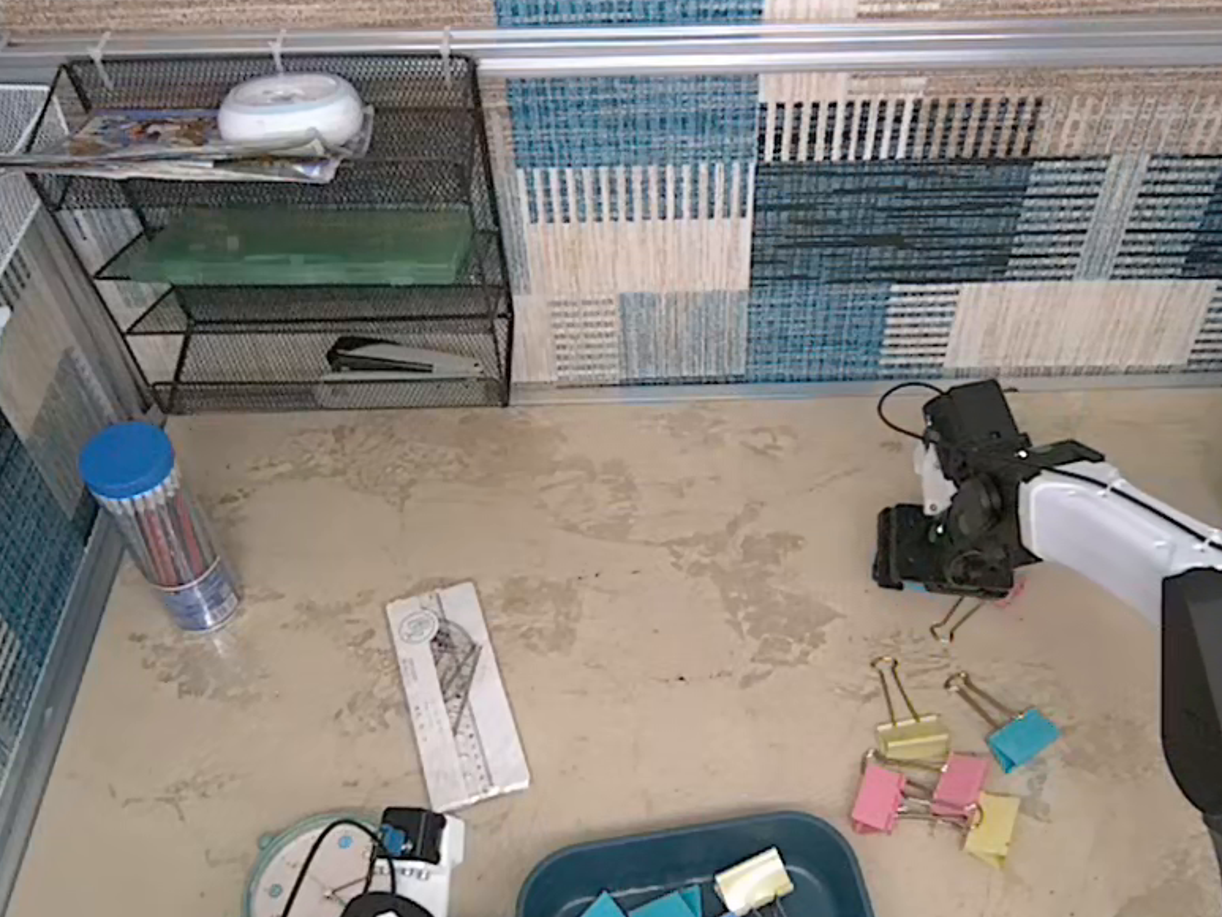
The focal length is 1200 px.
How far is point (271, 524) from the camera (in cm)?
113.7
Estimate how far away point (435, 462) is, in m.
1.177
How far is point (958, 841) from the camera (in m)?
0.916
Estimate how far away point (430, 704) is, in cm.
99.8
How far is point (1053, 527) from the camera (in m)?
0.762
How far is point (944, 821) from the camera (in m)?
0.920
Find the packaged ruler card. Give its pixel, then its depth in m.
(471, 750), 0.972 m
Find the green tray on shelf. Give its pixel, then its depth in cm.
(397, 242), 107.9 cm
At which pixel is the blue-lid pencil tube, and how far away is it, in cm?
(133, 470), 91.5 cm
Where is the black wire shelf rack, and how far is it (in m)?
(264, 230), 1.024 m
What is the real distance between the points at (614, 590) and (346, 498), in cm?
28.2
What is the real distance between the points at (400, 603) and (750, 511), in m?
0.333
